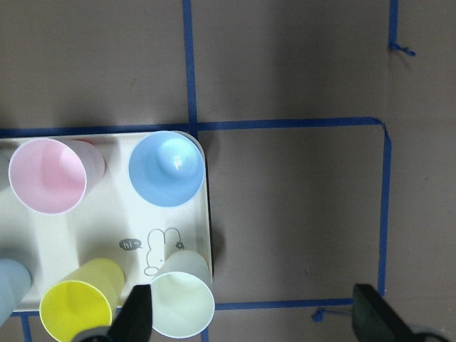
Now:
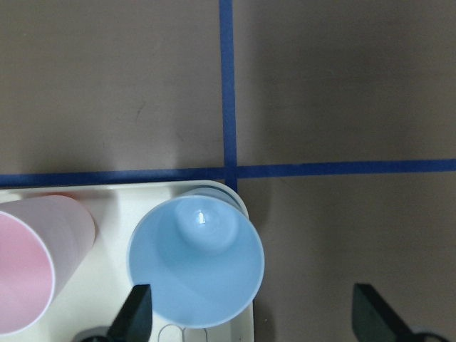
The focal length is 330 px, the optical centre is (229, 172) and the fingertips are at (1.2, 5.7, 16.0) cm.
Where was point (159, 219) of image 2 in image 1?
[146, 151]
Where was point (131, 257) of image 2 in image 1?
[129, 172]
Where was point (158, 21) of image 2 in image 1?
[143, 23]
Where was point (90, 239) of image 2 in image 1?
[102, 170]
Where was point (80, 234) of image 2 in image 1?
[97, 163]
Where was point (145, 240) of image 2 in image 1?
[138, 164]
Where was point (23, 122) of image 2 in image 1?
[55, 92]
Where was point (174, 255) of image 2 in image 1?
[156, 177]
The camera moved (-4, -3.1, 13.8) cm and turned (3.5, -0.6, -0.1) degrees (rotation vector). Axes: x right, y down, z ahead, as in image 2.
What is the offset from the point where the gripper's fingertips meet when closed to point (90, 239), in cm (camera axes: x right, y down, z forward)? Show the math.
In image 1: (102, 170)
Lens distortion: small
Corrected for the turn = (102, 170) rotated by (-3.5, 0.6, 0.1) degrees = (106, 190)
Shift in y = 190 − 239 = -49 px
Pixels from centre = 190 − 172 = 18 px
Depth = (focal length × move down − pixels from centre × move ahead) / shift = (330 × (-3.1) − 18 × 13.8) / (-49) = (-1023 − 248.4) / (-49) = -1271.4 / (-49) = 25.9 cm
Right of the camera = (x − centre x) × depth / focal length = (90 − 229) × 25.9 / 330 = -10.9 cm
Down from the camera = (y − centre y) × depth / focal length = (239 − 172) × 25.9 / 330 = 5.3 cm
Offset = (right, down, depth) − fingertips = (-10.9, 5.3, 25.9) − (1.2, 5.7, 16.0) = (-12.1, -0.4, 9.9) cm
Between the fingers? no
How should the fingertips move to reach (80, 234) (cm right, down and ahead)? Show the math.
In image 1: (97, 163)
Lens distortion: small
Corrected for the turn = (97, 163) rotated by (-3.5, 0.6, 0.1) degrees = (101, 183)
Shift in y = 183 − 234 = -51 px
Pixels from centre = 183 − 172 = 11 px
Depth = (focal length × move down − pixels from centre × move ahead) / shift = (330 × (-3.1) − 11 × 13.8) / (-51) = (-1023 − 151.8) / (-51) = -1174.8 / (-51) = 23.0 cm
Right of the camera = (x − centre x) × depth / focal length = (80 − 229) × 23.0 / 330 = -10.4 cm
Down from the camera = (y − centre y) × depth / focal length = (234 − 172) × 23.0 / 330 = 4.3 cm
Offset = (right, down, depth) − fingertips = (-10.4, 4.3, 23.0) − (1.2, 5.7, 16.0) = (-11.6, -1.4, 7.0) cm
Between the fingers? no
